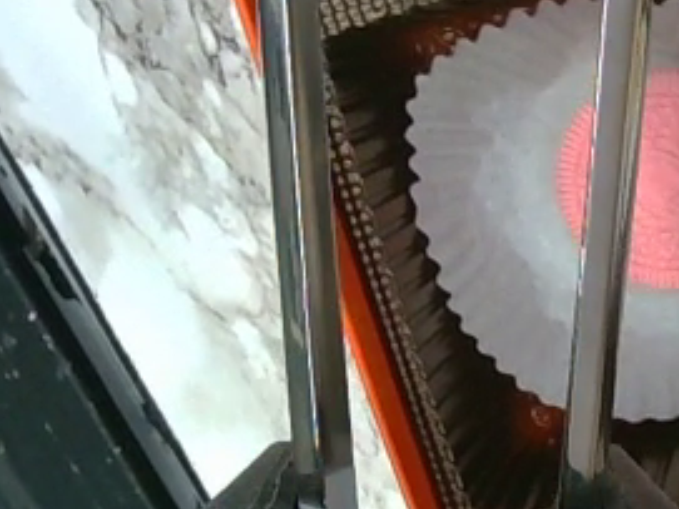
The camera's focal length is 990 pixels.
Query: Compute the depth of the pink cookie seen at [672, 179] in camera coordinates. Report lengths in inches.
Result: Depth: 7.4 in.
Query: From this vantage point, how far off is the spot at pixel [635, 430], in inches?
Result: Roughly 7.7 in from the viewpoint.
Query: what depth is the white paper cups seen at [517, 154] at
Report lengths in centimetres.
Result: I'd say 20.3 cm.
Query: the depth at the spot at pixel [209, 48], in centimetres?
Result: Somewhere near 24.3 cm.
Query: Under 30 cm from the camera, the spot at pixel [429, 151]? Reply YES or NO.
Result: YES.
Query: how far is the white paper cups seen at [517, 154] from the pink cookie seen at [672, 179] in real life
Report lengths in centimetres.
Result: Just about 3.3 cm.
